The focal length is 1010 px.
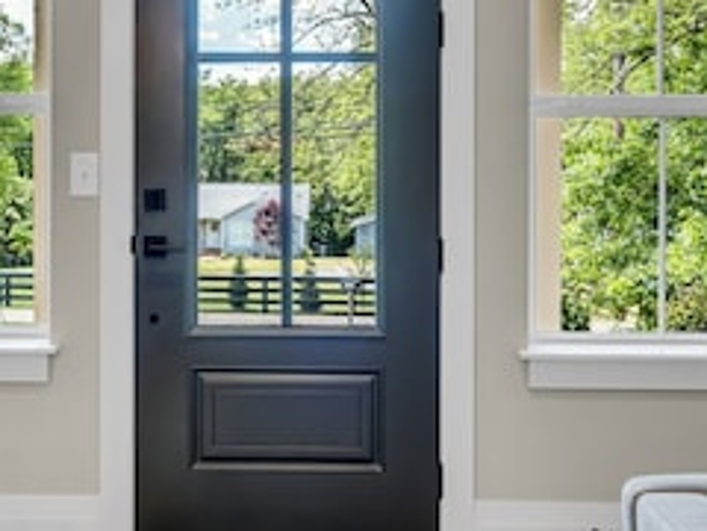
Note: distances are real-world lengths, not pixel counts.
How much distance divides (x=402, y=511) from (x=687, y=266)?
1.11m

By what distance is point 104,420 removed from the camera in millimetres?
2930

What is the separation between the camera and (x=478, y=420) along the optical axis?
116 inches

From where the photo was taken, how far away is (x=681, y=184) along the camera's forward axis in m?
3.02

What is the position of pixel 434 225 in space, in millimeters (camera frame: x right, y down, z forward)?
(231, -120, 2916)

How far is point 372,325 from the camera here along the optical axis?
2.96 m

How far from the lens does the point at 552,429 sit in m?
2.96

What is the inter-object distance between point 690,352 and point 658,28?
95 cm

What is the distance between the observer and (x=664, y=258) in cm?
306

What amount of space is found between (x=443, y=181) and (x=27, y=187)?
1.25 m

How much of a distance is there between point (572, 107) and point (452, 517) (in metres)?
1.24

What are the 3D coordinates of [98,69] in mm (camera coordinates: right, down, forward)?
(-738, -569, 2848)

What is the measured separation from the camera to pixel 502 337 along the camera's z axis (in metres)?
2.93

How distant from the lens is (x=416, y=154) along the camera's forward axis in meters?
2.90

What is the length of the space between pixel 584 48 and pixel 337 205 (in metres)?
0.88

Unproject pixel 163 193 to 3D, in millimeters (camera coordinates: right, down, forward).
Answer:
(-554, -214, 2901)

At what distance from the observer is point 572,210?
3.04 meters

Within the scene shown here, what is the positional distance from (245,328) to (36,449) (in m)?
0.70
